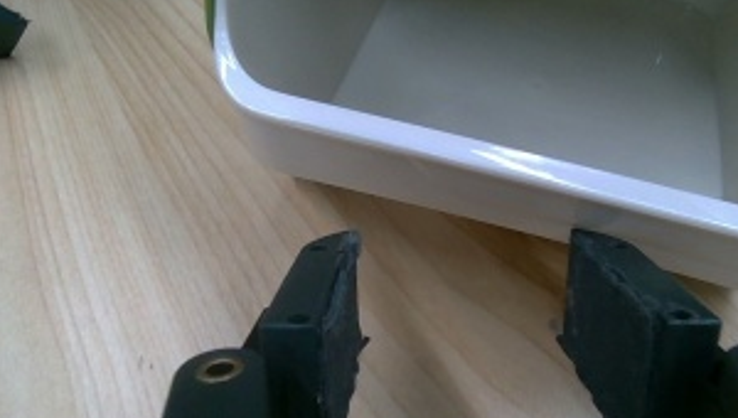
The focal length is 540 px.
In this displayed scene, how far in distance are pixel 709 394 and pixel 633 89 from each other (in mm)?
152

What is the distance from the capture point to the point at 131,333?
146 mm

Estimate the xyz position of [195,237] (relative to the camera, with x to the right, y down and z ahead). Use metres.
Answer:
(-0.050, 0.008, 0.162)

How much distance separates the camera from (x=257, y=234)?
0.532 ft

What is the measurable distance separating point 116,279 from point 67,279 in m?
0.01

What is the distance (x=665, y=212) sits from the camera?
8.4cm

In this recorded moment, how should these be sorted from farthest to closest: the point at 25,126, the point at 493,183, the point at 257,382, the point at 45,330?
the point at 25,126 > the point at 45,330 > the point at 493,183 > the point at 257,382

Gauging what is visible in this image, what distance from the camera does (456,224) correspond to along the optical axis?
163mm

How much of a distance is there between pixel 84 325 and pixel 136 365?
0.02 metres

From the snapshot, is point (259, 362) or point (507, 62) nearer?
point (259, 362)

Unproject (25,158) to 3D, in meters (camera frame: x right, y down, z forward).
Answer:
(-0.108, -0.016, 0.179)

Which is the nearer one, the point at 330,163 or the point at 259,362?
the point at 259,362

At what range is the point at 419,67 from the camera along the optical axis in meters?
0.20

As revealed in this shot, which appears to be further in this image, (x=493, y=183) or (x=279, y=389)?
(x=493, y=183)

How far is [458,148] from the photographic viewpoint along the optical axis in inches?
3.55

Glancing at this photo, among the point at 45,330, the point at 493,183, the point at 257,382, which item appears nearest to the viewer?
the point at 257,382

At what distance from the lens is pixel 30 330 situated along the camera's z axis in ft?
0.48

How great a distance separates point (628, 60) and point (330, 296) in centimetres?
17.3

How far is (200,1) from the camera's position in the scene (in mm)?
221

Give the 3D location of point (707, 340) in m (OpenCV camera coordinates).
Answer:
(0.044, 0.017, 0.065)

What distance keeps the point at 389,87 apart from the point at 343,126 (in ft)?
0.34

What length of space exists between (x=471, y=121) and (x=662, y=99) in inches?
2.86

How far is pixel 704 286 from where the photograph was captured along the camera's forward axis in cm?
14.9
